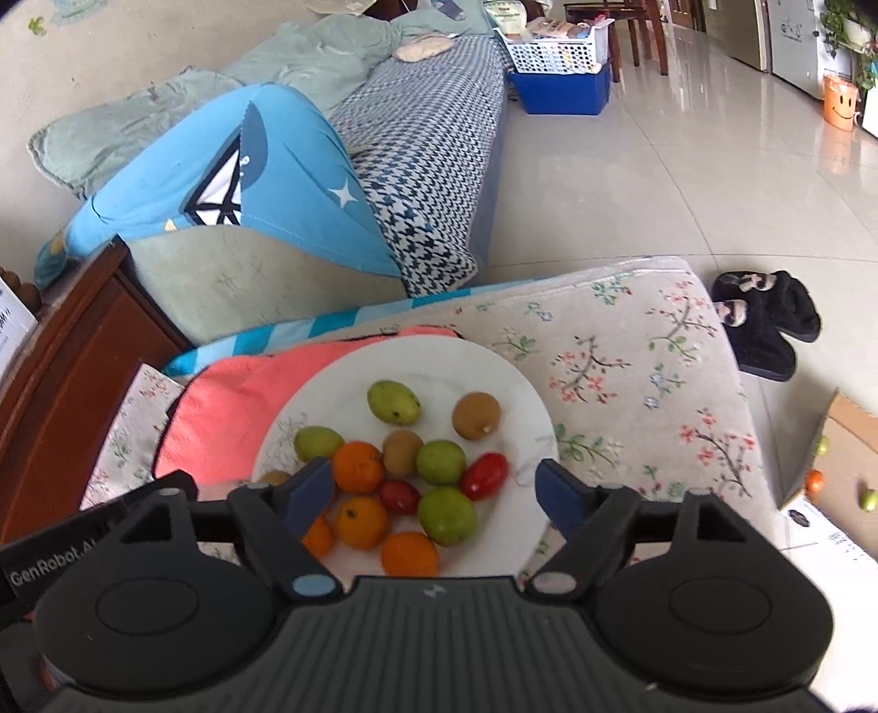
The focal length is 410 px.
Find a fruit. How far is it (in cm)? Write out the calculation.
Pixel: (395, 483)
Opposite edges: (393, 514), (402, 480)
Apparent size = √((402 − 393)² + (514 − 480)²) = 35 px
Real size ≈ 2.1 cm
Distance from the camera = focal length × real size ÷ apparent size = 410 × 2.1 ÷ 35 = 24.6 cm
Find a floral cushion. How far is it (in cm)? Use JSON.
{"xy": [631, 357], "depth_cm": 25.8}
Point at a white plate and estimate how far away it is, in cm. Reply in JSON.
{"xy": [522, 384], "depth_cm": 25.1}
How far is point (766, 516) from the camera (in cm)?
16.4
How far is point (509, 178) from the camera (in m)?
1.116
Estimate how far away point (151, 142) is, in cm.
54.9
